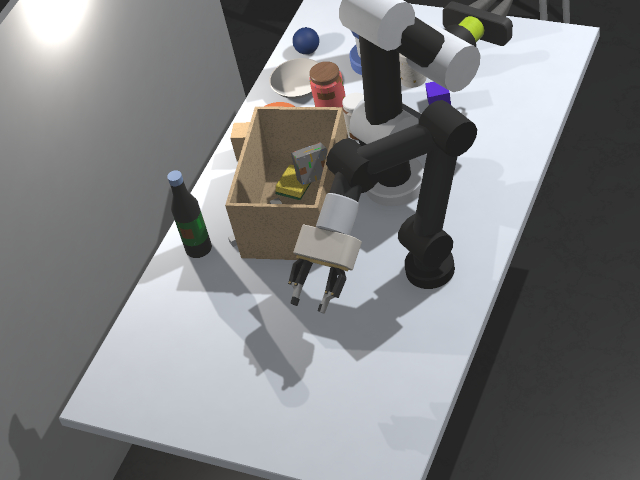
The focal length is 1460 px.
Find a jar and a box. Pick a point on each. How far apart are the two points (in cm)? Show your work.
Jar: at (327, 85), depth ≈ 332.9 cm
Box: at (309, 163), depth ≈ 320.6 cm
Gap in the image plane ≈ 18.9 cm
Depth gap = 332.9 − 320.6 = 12.3 cm
Distance = √(gap in the image plane² + depth gap²) = √(18.9² + 12.3²) = 22.5 cm
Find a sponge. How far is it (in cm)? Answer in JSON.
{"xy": [290, 185], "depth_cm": 323.3}
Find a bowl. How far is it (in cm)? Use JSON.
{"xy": [292, 78], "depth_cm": 353.9}
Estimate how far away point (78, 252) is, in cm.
348.0
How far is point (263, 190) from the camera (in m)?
3.302
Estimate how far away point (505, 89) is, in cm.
340.0
